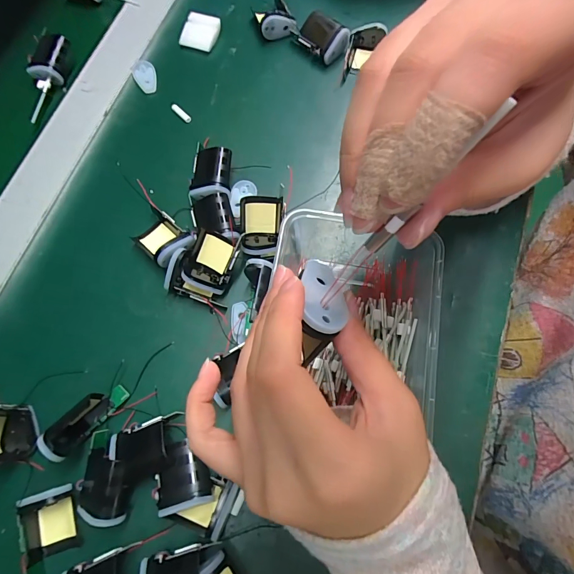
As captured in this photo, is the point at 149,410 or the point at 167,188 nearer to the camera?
the point at 149,410

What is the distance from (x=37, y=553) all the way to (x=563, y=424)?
1.154 feet

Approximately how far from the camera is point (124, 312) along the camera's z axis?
0.292m

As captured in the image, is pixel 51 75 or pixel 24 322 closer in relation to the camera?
pixel 24 322

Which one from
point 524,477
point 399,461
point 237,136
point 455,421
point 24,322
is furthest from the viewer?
point 237,136

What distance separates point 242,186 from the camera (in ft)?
1.043

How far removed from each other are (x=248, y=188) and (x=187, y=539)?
272 mm

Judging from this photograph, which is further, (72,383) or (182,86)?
(182,86)

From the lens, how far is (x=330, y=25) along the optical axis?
346 mm

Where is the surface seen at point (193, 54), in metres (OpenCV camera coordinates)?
(-0.097, -0.239, 0.367)

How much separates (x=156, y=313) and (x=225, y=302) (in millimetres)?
57

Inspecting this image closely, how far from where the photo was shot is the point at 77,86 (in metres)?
0.352

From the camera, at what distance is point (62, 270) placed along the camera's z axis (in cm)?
29.9

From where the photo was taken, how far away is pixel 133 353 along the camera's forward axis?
0.281 m

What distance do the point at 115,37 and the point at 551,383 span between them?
497 mm

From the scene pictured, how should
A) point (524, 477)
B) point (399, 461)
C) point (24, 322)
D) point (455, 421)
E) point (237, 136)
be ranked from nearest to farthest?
point (399, 461) < point (524, 477) < point (455, 421) < point (24, 322) < point (237, 136)

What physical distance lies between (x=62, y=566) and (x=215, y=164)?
1.021 feet

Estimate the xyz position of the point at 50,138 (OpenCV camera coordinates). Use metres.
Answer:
(-0.224, -0.140, 0.337)

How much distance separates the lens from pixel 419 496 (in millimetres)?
133

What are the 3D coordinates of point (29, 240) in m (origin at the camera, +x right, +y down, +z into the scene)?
(-0.221, -0.040, 0.305)

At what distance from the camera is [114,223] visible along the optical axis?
1.021 ft

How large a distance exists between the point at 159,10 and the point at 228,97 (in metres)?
0.177

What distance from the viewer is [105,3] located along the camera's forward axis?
0.399 m
